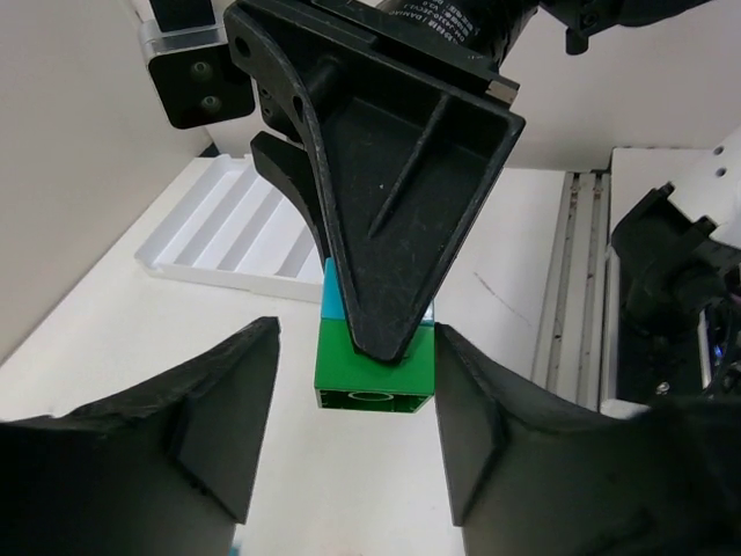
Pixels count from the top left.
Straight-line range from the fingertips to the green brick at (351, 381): 3.2 centimeters.
